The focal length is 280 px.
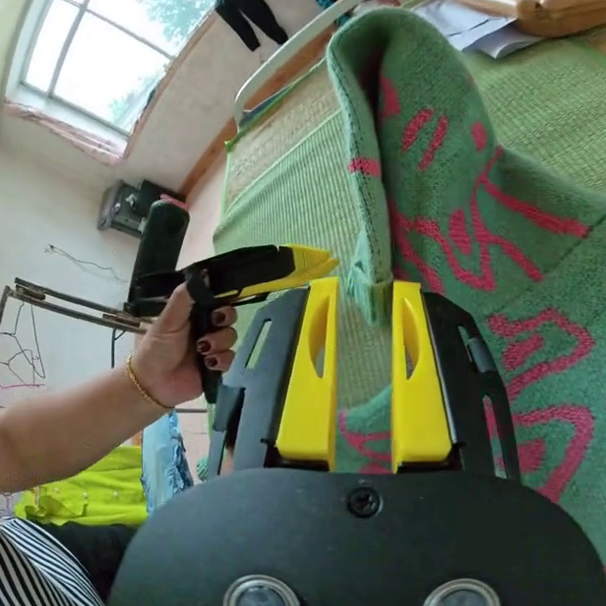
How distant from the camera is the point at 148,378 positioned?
0.702 feet

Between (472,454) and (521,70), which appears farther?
(521,70)

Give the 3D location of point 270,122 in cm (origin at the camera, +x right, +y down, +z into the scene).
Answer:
(-9.8, -42.7, 58.6)

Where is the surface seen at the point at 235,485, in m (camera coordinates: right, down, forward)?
(-0.016, 0.038, 0.052)

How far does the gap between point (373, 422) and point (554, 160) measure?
0.270 meters

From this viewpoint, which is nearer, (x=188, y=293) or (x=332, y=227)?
(x=188, y=293)

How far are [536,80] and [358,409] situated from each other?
383mm

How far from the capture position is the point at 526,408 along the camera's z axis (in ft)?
0.434

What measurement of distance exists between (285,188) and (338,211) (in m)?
0.153

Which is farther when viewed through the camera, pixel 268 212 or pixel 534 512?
pixel 268 212

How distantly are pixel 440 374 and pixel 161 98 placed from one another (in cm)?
359.2

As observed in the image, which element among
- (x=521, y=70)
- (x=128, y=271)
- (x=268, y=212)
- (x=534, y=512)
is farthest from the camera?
(x=128, y=271)

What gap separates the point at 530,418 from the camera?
129mm

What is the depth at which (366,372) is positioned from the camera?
0.240 m

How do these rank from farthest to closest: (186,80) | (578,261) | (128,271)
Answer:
(128,271), (186,80), (578,261)

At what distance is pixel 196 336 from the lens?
0.215m

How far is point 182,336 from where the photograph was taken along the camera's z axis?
20.3cm

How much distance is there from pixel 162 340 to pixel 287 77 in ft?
9.874

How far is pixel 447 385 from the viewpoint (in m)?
0.068

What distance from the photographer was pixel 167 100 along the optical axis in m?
2.406

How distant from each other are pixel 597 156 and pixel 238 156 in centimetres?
71.3

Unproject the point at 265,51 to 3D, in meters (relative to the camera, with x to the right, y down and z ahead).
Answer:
(-0.510, -2.351, 1.997)

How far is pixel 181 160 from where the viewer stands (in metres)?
3.146
